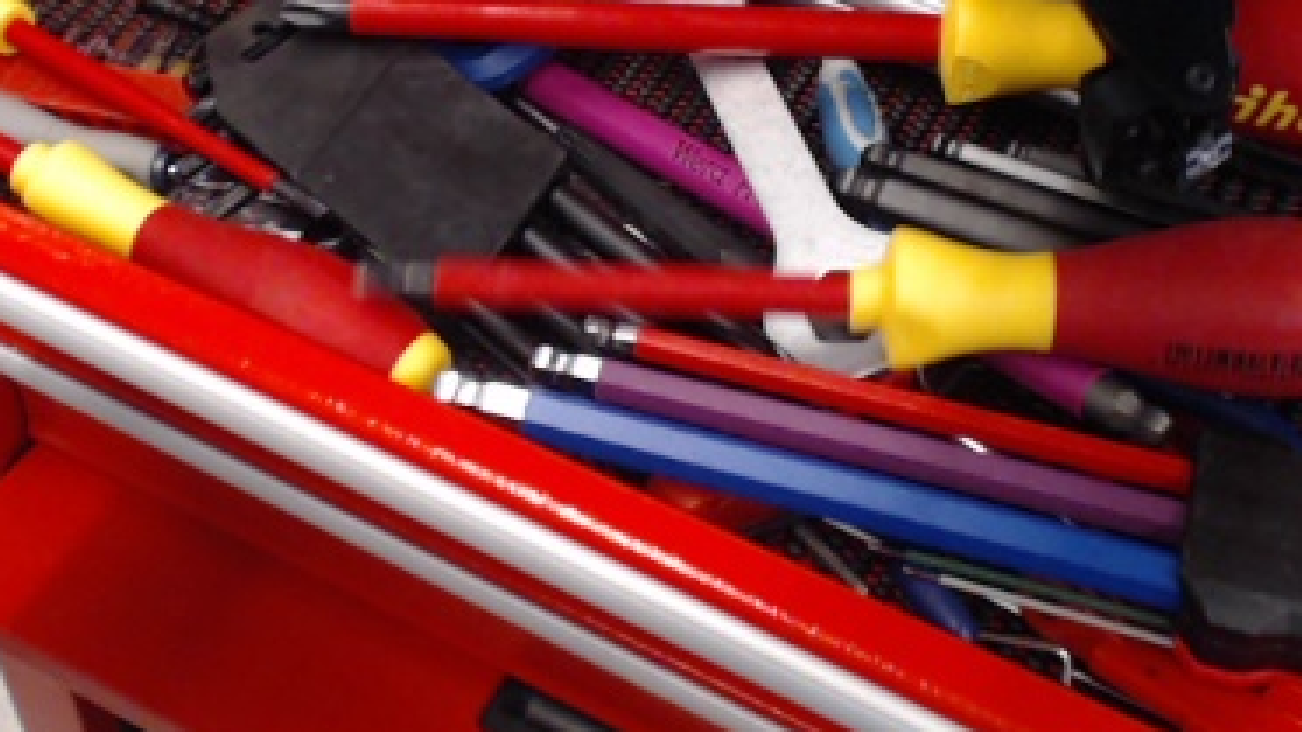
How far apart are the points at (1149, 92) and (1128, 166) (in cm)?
2.5
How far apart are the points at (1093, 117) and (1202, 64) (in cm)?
3.6
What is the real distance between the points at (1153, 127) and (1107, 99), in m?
0.012
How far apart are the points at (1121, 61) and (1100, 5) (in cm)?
1.9
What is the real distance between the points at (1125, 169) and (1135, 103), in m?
0.027
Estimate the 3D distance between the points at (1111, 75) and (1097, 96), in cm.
0.6
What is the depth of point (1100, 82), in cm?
43.1
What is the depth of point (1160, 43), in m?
0.413
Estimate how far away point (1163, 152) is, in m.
0.467
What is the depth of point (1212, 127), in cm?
42.0
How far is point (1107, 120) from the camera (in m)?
0.429
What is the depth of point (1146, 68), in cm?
41.1
